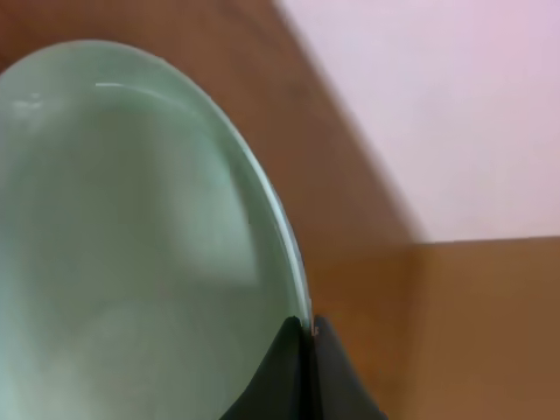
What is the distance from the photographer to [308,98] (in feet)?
1.863

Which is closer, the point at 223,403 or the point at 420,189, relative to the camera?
the point at 223,403

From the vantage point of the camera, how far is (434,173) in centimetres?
65.4

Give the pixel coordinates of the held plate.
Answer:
[107, 235]

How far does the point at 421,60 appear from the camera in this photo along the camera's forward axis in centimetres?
49.2

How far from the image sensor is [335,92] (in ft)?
1.898

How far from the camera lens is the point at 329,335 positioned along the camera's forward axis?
8.1 cm

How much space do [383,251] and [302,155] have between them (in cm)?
30.2

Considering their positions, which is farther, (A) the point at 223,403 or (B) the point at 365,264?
(B) the point at 365,264

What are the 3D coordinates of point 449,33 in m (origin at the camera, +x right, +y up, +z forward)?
(0.210, 0.219, 0.453)

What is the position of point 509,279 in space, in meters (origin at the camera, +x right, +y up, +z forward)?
(0.431, -0.130, 0.683)

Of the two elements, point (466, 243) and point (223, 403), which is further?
point (466, 243)

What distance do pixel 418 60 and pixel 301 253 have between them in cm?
30.3

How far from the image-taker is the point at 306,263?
51.8cm

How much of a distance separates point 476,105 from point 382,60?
6.00 inches

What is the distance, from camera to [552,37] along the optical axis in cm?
42.4

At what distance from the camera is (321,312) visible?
537 mm

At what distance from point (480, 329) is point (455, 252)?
0.177 m
